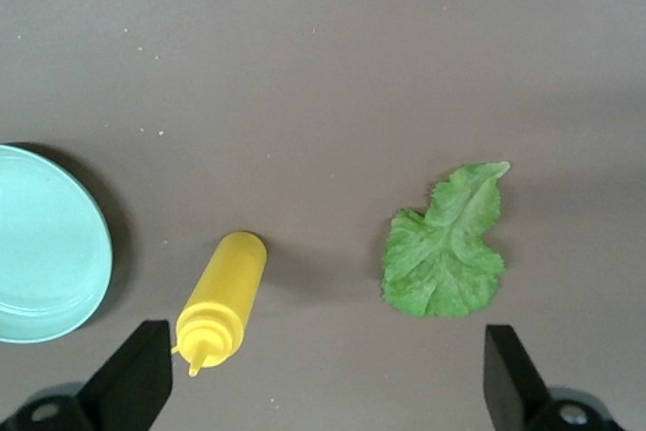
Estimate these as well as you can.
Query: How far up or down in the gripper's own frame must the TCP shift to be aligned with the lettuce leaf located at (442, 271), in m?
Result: 0.100 m down
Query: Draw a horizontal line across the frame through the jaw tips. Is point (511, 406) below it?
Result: yes
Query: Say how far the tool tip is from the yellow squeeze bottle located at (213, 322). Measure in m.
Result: 0.222 m
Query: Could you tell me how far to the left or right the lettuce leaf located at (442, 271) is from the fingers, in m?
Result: 0.084 m to the right
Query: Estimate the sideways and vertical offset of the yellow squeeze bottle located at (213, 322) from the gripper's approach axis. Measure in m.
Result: 0.091 m to the left, then 0.083 m down
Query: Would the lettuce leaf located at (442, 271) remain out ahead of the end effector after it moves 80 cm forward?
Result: no
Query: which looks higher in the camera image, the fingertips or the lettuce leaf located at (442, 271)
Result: the lettuce leaf located at (442, 271)
